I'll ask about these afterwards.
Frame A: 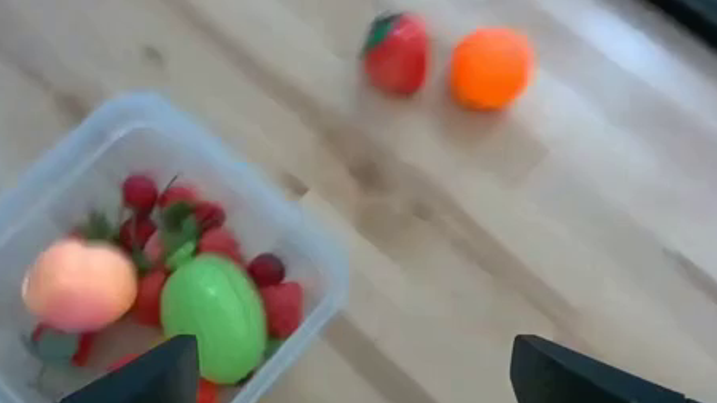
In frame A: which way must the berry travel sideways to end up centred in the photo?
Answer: Right
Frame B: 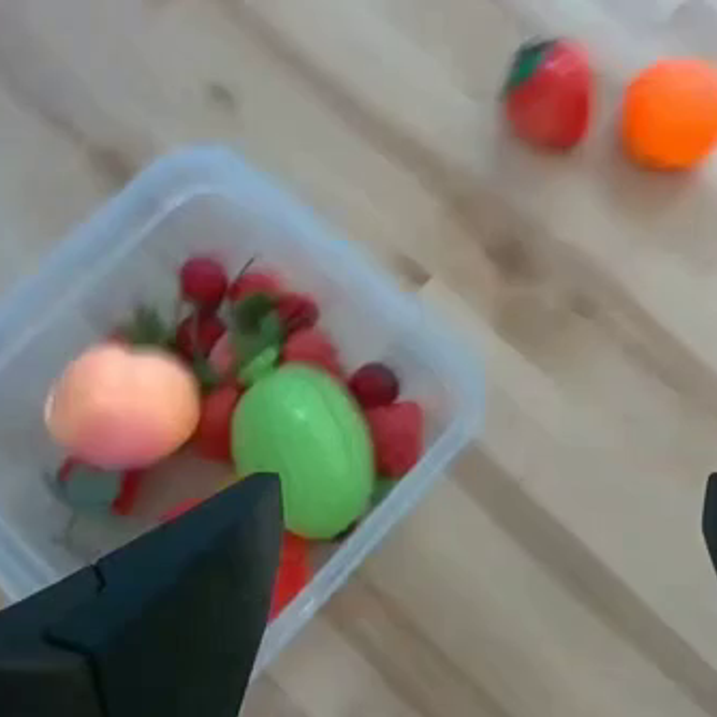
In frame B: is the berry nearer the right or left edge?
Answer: Left
